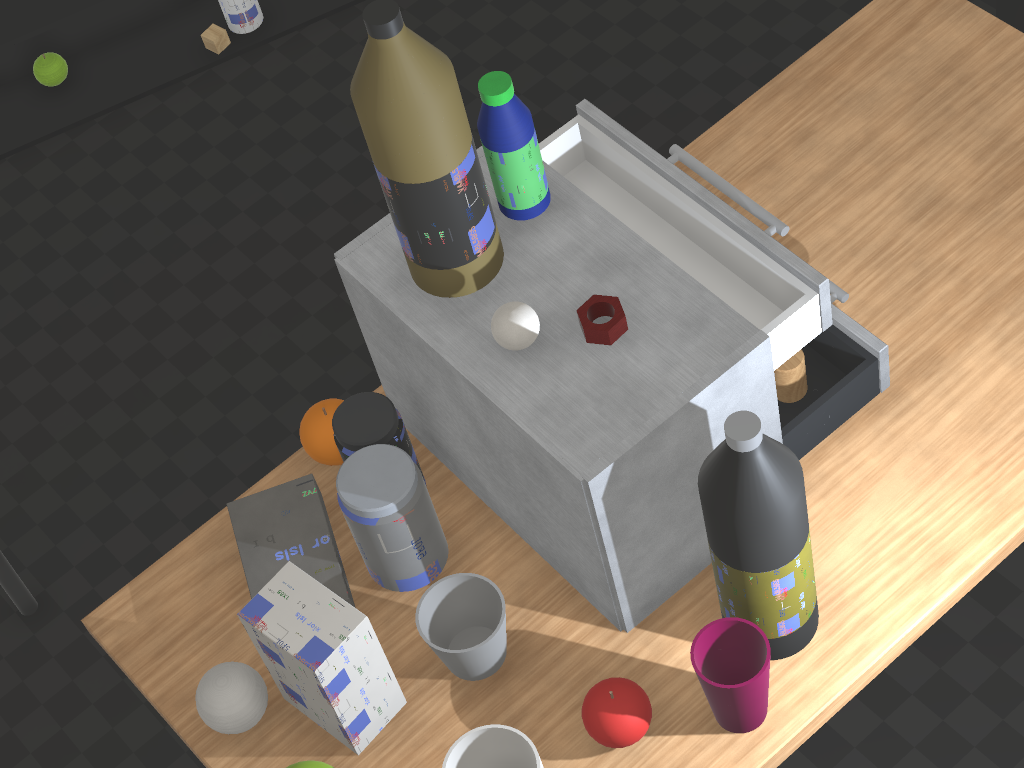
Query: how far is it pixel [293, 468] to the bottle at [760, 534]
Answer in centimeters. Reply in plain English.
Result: 58 cm or so.
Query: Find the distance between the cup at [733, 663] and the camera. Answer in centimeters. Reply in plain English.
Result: 183 cm or so.
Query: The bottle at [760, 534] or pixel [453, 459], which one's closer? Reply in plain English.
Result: It's the bottle at [760, 534].
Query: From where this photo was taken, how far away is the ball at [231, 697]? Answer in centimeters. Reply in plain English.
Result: 187 cm, roughly.
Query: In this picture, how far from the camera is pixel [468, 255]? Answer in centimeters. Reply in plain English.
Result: Roughly 181 cm from the viewpoint.
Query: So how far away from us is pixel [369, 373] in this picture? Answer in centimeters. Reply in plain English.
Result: Pixel [369, 373] sits about 322 cm away.
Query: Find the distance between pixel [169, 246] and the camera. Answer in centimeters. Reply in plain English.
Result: Looks like 345 cm.
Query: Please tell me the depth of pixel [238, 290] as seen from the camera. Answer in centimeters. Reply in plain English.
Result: It's 337 cm away.
